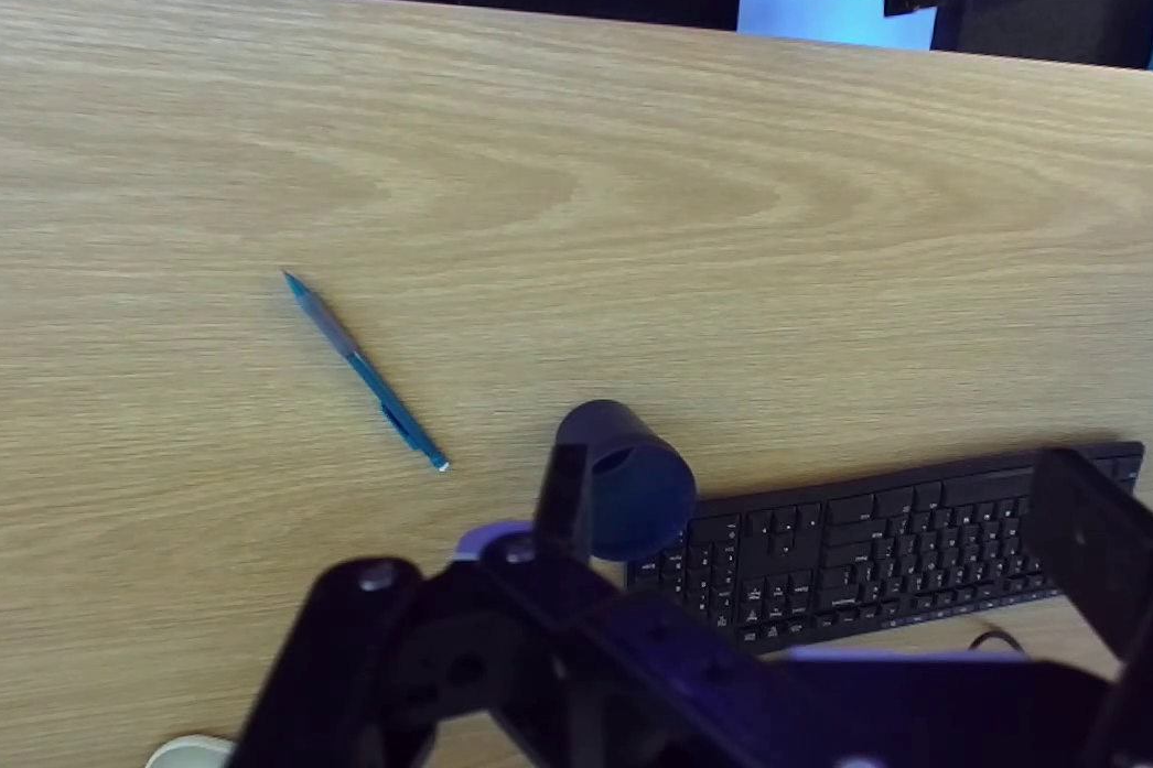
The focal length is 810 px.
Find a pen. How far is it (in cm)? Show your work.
Location: (397, 413)
Edges: (284, 270), (442, 471)
Span in pixels = √((442 − 284)² + (471 − 270)²) = 256 px
Actual span ≈ 14.4 cm
Distance = focal length × actual span / span in pixels = 810 × 14.4 / 256 = 45.6 cm
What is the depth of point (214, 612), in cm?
48.8
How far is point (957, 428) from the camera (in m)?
0.596
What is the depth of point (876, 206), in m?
0.506
